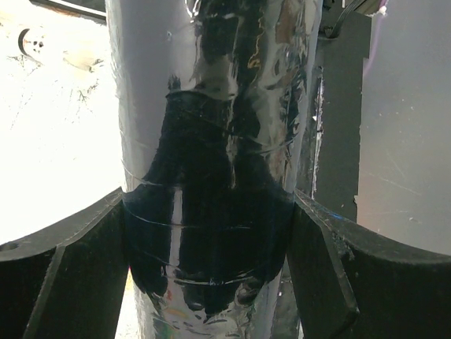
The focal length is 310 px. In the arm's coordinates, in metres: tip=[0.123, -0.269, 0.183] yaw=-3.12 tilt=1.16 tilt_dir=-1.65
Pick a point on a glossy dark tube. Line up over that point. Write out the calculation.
Glossy dark tube: at (214, 37)
Where the gripper would land: (209, 190)
Gap right in the picture ≈ -0.016 m
Gap up in the picture ≈ 0.023 m
Picture right, in the arm's axes = (cos(yaw), sin(yaw)) = (cos(-3.12), sin(-3.12)) = (-1.000, -0.022)
Picture up, in the arm's axes = (-sin(yaw), cos(yaw)) = (0.022, -1.000)
Move = gap right × picture right + gap up × picture up = -0.016 × (-1.000, -0.022) + 0.023 × (0.022, -1.000) = (0.017, -0.023) m
New position = tip + move = (0.123, -0.269) + (0.017, -0.023) = (0.140, -0.292) m
Distance to move = √(0.017² + (-0.023)²) = 0.029 m
Already lined up (within 0.02 m)? 0.029 ≥ 0.02, so no
